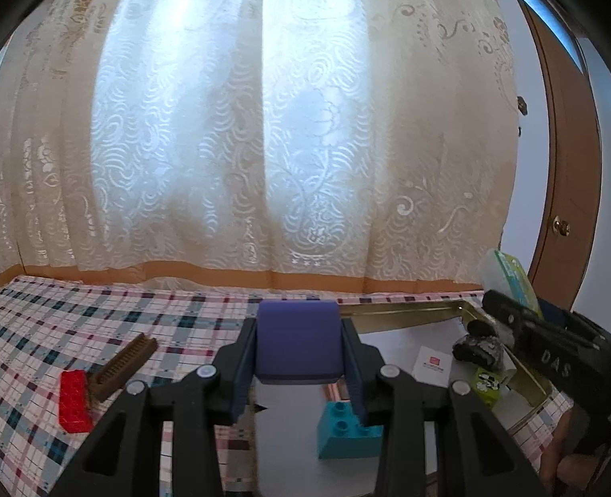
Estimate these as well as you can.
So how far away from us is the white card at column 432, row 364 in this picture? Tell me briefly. Around 200 millimetres.
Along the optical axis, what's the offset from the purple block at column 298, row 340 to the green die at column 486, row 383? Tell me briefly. by 59 millimetres
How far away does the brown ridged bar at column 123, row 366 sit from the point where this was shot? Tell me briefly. About 169 millimetres from the camera.
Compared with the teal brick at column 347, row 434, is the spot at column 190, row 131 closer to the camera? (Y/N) N
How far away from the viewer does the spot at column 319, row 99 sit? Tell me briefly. 270 millimetres, roughly.
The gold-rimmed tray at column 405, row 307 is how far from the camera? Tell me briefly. The depth is 281 millimetres.
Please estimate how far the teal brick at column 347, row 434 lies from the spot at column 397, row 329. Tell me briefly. Roughly 189 millimetres.
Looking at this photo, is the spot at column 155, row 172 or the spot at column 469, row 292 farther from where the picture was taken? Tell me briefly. The spot at column 469, row 292, I'd say.
